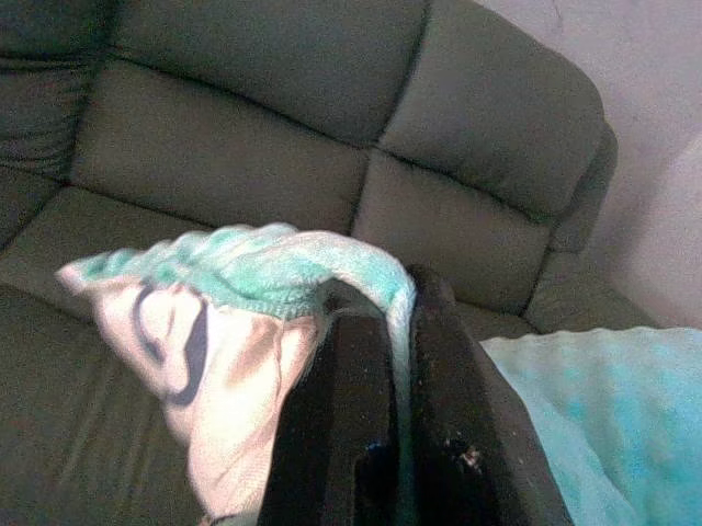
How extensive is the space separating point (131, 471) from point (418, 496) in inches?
19.40

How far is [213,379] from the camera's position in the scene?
0.403ft

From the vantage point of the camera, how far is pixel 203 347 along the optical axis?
0.130 m

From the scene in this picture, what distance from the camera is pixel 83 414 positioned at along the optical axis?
0.463m

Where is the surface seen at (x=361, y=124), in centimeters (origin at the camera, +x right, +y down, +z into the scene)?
(1.6, -28.7, 91.8)

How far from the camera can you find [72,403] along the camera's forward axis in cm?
46.4

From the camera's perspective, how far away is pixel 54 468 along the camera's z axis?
1.405 feet

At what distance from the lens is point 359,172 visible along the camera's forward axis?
947 millimetres

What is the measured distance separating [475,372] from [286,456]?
0.030 metres

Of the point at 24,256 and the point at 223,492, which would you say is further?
the point at 24,256

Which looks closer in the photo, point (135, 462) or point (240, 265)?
point (240, 265)

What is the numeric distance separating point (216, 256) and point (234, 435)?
57 millimetres

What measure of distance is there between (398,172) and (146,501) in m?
0.741

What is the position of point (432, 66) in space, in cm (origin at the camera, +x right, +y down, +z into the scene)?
(15.7, -39.0, 87.7)

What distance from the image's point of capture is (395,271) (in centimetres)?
9.1

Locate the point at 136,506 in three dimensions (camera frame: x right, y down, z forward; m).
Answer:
(-0.222, 0.249, 0.453)

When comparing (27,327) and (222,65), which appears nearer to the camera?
(27,327)

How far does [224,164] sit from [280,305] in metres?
0.780

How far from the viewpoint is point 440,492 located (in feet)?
0.196

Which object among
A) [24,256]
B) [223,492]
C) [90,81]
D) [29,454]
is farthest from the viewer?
[90,81]

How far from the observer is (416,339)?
74 mm

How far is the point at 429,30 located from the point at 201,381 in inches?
35.44

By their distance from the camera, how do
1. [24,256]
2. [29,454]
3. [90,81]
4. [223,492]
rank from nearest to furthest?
[223,492], [29,454], [24,256], [90,81]
